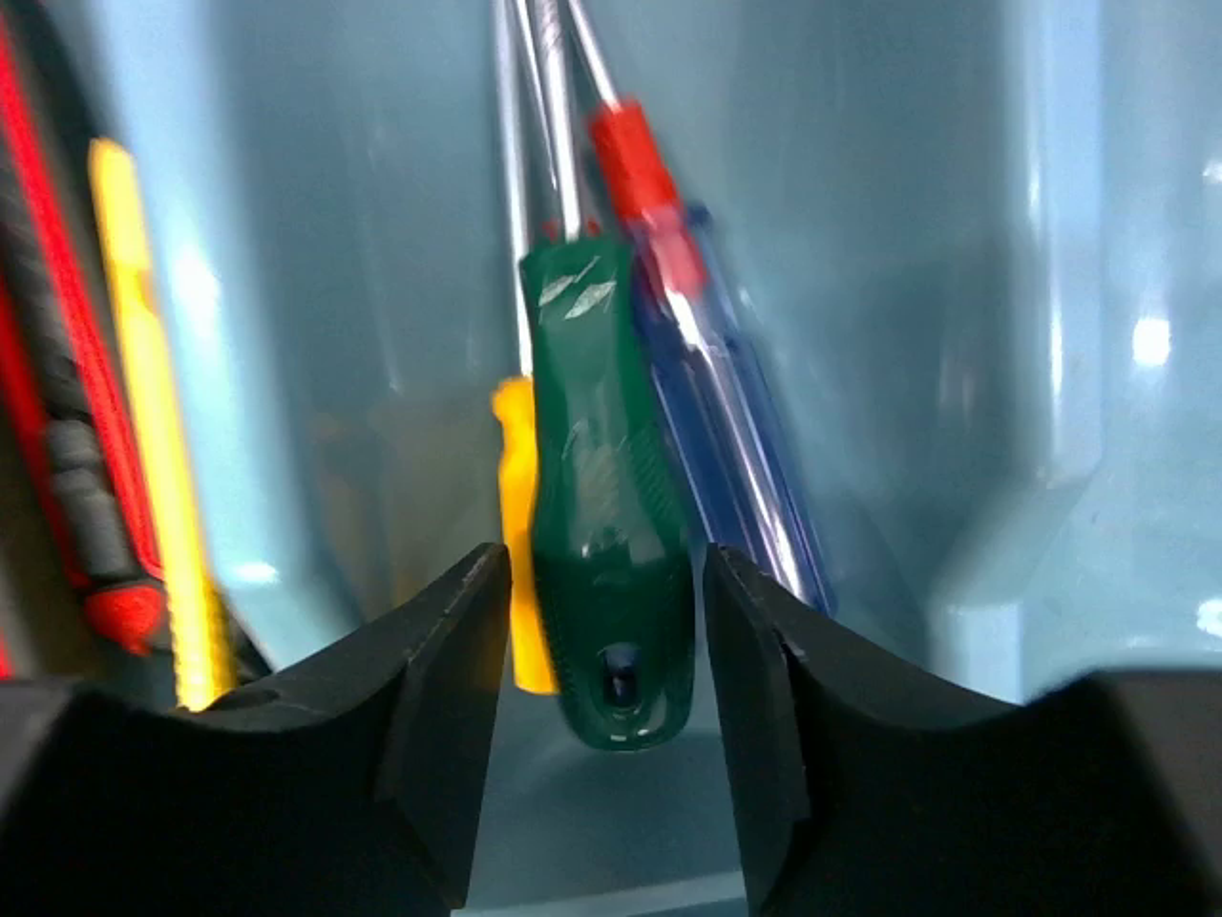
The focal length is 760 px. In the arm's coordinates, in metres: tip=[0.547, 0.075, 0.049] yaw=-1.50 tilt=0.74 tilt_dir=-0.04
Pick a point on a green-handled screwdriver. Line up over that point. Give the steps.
Green-handled screwdriver: pixel (608, 575)
Going straight down, the gripper lands at: (604, 560)
Offset right in the picture ~ -0.001 m
Offset up in the picture ~ 0.002 m
Picture right, in the arm's axes = (cos(yaw), sin(yaw)) = (cos(-1.50), sin(-1.50)) = (0.071, -0.997)
Picture up, in the arm's axes = (-sin(yaw), cos(yaw)) = (0.997, 0.071)
Move = offset right * picture right + offset up * picture up = -0.001 * (0.071, -0.997) + 0.002 * (0.997, 0.071) = (0.002, 0.001) m
Target = tip + move = (0.547, 0.075) + (0.002, 0.001) = (0.549, 0.076) m
Distance to move = sqrt(0.002**2 + 0.001**2) = 0.002 m
Lined up before the move (within 0.02 m)? 0.002 < 0.02, so yes
